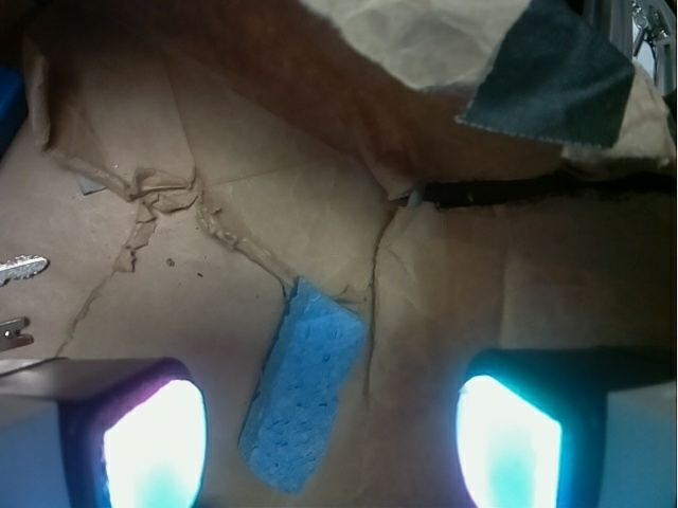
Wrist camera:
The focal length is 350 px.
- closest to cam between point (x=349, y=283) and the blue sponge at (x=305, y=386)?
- the blue sponge at (x=305, y=386)
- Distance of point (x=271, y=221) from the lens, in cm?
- approximately 13.6 centimeters
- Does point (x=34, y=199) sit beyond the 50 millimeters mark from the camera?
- yes
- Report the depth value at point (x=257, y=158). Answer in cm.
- approximately 13.4 centimeters
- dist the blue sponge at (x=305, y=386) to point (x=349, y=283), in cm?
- approximately 4.6 centimeters
